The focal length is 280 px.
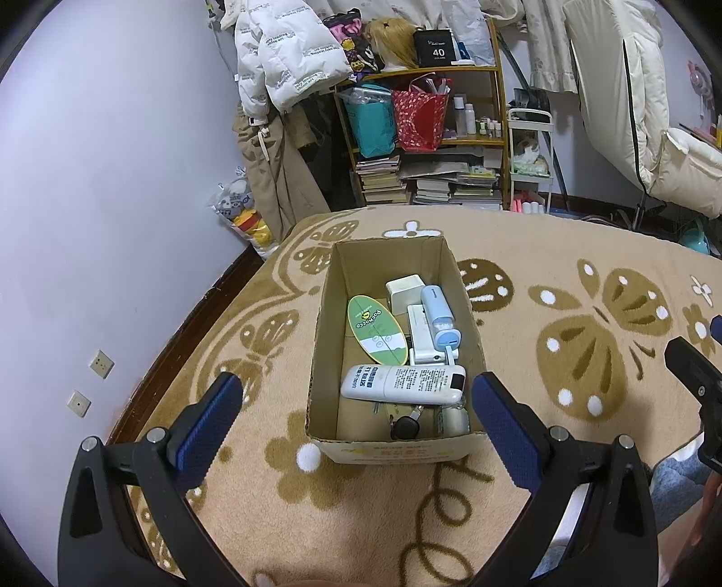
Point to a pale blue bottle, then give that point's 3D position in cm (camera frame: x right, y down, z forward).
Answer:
(440,312), at (9.3, 1.8, 30.0)

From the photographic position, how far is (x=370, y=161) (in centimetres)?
109.6

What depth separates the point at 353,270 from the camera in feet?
1.238

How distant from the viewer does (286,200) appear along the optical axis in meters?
1.174

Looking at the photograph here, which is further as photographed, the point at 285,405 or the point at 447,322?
the point at 285,405

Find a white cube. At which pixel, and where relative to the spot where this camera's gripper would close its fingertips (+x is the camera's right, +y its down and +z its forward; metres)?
[405, 292], offset (0.063, -0.038, 0.229)

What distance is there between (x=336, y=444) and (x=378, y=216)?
1.694 ft

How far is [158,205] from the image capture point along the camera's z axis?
2.887ft

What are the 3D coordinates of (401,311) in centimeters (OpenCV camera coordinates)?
(6.0, 2.2, 38.0)

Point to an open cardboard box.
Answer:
(325, 316)

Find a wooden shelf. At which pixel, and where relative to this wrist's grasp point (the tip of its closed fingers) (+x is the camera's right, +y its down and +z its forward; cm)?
[470, 141], offset (45.8, -66.0, 80.7)

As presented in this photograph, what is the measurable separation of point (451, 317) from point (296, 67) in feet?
2.724

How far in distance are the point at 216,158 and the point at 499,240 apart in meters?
1.237

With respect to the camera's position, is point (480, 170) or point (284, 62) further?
point (480, 170)

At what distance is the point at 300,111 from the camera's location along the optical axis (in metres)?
0.983

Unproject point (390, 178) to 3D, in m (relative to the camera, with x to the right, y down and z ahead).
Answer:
(0.145, -0.512, 1.136)

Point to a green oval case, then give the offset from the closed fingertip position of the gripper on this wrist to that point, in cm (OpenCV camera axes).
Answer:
(372, 330), offset (2.0, 0.9, 22.1)

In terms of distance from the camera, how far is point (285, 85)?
66.5 centimetres

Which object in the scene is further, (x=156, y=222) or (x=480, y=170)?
(x=480, y=170)

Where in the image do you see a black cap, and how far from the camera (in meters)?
[405, 427], 0.263 meters

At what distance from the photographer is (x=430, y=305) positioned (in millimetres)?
324

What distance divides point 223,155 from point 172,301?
721 mm

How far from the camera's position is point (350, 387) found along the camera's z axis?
0.294 meters
